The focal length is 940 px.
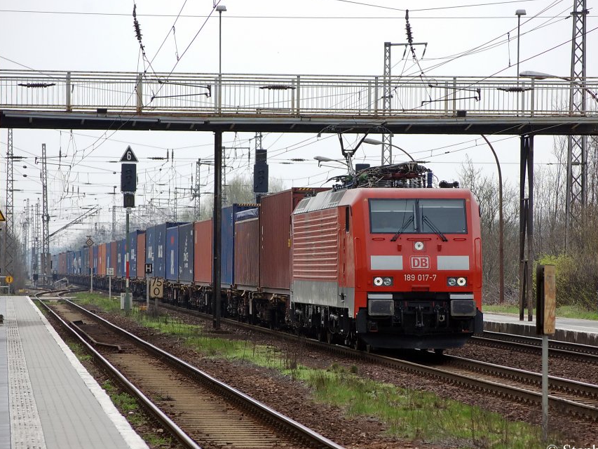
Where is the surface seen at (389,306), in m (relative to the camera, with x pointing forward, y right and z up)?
(17.53, 1.70, -1.53)

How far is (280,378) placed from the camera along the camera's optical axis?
1605 centimetres

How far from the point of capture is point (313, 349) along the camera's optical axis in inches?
852

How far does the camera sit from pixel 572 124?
2408cm

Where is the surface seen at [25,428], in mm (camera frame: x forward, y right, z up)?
(10040, -2906, -2165)

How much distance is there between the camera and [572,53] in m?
35.9

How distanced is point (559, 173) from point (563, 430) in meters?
54.1

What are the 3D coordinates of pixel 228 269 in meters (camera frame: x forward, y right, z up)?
(33.45, -2.52, -1.59)

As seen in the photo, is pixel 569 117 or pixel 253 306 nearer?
pixel 569 117

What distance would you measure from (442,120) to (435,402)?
12451mm

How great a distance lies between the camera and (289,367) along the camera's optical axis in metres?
17.3

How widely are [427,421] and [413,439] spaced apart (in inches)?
34.7

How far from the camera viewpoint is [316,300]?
21.2m

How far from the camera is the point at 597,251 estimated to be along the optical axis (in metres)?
39.1

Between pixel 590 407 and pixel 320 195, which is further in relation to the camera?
pixel 320 195

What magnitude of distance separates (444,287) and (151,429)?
812 centimetres

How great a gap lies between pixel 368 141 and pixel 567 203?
43.4ft

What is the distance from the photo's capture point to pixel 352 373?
16.3 meters

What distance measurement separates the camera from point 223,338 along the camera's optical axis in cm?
2533

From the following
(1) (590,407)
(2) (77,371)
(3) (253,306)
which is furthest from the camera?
(3) (253,306)

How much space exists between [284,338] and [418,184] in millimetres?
6962

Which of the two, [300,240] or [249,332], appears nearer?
[300,240]

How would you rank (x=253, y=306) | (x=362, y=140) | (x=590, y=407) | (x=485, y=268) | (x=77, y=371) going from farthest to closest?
(x=485, y=268), (x=253, y=306), (x=362, y=140), (x=77, y=371), (x=590, y=407)
